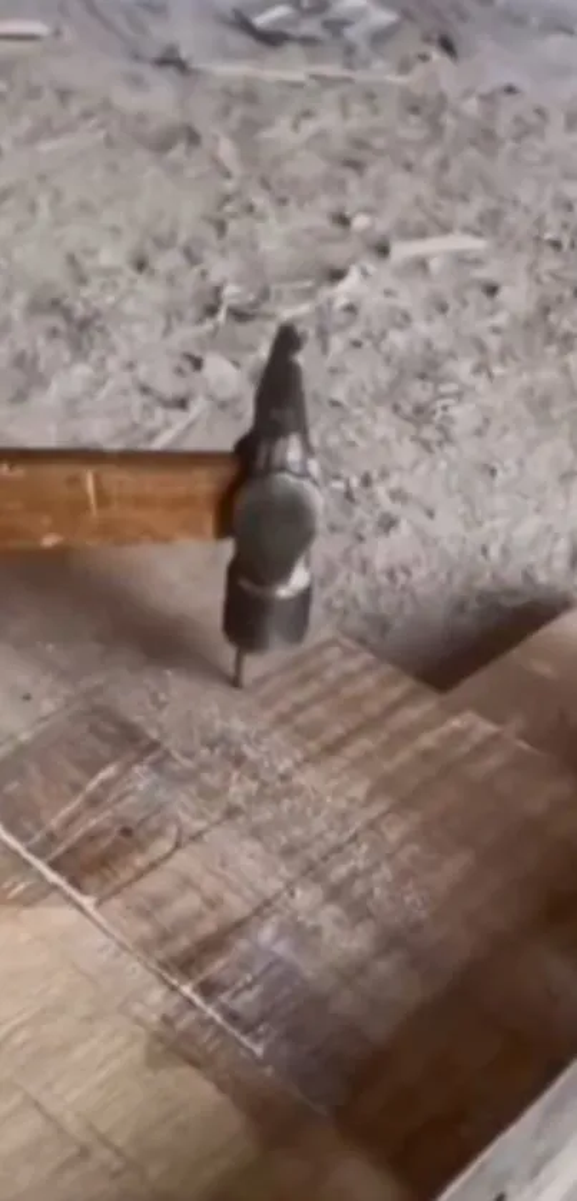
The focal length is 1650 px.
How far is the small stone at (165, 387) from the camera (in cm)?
240.6
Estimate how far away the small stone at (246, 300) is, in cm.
260.8
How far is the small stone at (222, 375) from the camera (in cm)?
243.0
